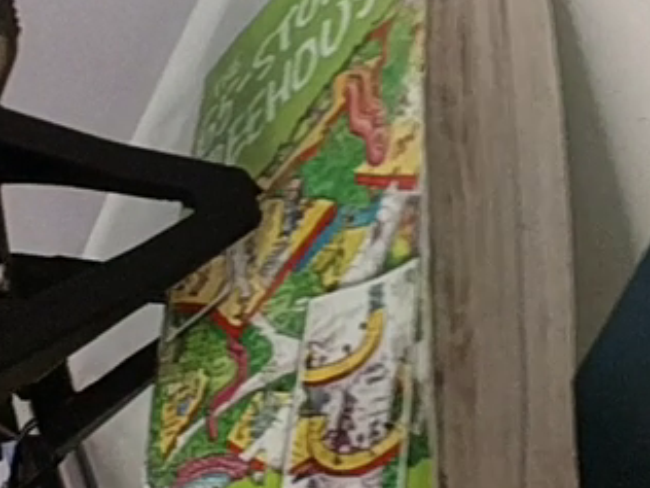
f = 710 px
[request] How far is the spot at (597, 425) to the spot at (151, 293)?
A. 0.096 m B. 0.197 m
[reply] A
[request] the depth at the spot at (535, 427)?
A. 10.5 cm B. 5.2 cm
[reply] A
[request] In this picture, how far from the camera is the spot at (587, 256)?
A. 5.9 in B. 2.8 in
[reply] A
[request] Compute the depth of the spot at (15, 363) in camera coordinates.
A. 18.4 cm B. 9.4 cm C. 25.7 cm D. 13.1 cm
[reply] D
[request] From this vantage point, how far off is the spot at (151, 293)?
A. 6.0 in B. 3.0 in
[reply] A
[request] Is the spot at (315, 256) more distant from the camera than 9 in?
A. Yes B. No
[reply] B
